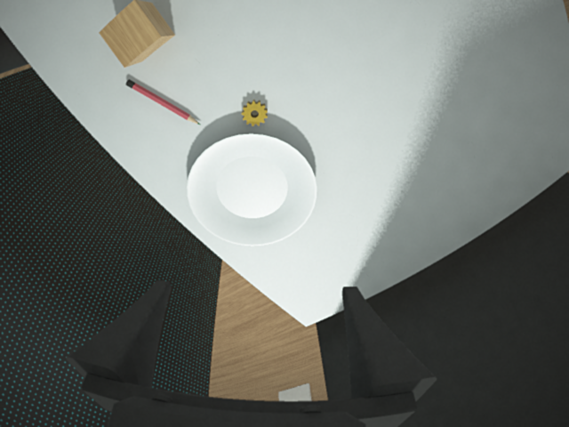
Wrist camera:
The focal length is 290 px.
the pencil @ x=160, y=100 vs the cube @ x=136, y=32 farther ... The pencil
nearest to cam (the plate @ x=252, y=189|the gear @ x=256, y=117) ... The gear
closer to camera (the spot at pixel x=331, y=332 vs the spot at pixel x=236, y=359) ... The spot at pixel x=331, y=332
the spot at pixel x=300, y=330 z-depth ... 2.115 m
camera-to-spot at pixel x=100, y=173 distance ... 0.716 m
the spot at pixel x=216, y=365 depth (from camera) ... 2.415 m
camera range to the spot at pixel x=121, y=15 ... 0.219 m
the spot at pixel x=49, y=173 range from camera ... 0.550 m
